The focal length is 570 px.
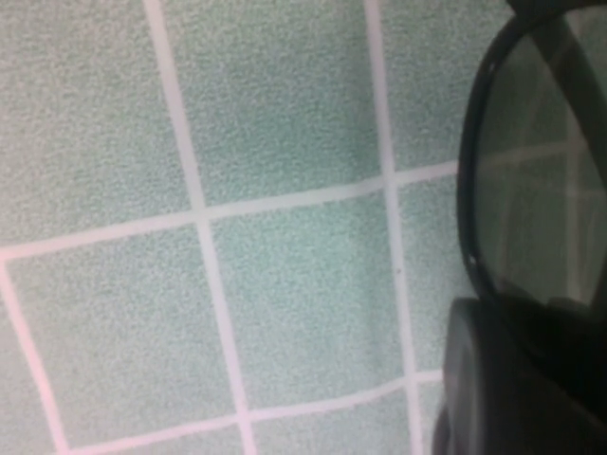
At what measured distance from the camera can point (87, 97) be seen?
107 mm

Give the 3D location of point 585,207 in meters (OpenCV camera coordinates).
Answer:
(0.061, -0.007, 0.125)

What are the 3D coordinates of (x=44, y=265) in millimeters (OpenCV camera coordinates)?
(-51, 5, 116)

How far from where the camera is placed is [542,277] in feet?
0.422

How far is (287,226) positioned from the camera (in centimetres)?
12.0

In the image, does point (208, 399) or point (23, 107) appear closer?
point (23, 107)

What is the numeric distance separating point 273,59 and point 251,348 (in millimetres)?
61

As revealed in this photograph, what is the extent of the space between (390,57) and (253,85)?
0.027 m

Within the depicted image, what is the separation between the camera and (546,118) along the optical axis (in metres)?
0.117

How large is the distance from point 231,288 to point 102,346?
0.030m

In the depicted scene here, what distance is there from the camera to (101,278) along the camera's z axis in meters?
0.118

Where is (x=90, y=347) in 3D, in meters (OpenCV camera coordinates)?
(-0.045, 0.023, 0.123)

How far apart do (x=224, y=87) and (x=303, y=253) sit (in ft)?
0.123

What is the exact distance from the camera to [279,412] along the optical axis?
0.134 m

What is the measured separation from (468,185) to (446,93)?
0.064ft

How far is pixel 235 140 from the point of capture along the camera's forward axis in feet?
0.370

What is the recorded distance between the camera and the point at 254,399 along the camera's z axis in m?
0.132

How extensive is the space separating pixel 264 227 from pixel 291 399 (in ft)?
0.138

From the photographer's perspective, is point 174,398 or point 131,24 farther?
point 174,398

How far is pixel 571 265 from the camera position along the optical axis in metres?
0.129
